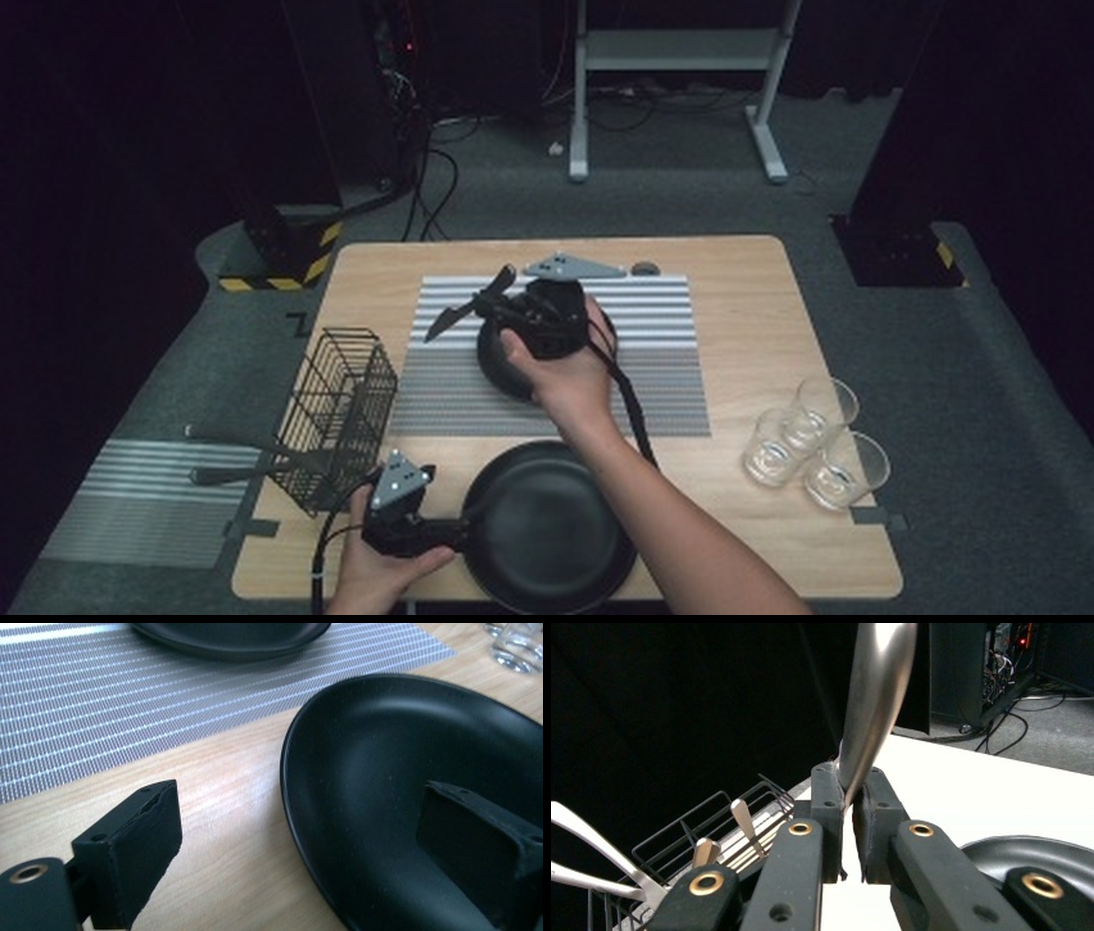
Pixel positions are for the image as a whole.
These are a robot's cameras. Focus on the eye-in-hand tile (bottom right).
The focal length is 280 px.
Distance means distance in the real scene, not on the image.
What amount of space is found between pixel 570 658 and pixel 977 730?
168.1cm

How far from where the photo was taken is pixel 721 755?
3.584ft

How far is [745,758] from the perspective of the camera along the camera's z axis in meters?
1.162

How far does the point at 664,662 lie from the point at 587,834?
771 millimetres

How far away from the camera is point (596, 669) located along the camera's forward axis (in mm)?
772

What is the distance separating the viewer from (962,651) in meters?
1.300

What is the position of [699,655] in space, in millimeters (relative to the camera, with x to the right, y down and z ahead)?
(-413, -406, 931)

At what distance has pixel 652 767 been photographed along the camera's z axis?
941 mm

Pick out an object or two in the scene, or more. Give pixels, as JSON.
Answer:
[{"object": "metal utensil", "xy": [875, 694]}]

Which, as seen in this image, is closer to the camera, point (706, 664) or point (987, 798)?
point (987, 798)

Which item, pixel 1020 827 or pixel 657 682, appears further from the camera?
pixel 657 682

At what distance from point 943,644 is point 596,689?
4.614ft

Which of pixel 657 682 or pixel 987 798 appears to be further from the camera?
pixel 657 682

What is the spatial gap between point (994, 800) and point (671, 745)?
37.97 inches

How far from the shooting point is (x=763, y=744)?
3.920ft

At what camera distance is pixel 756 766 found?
1.209m

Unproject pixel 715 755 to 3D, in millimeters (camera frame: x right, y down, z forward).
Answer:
(-411, -81, 1074)

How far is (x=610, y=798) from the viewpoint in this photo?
88.5 cm
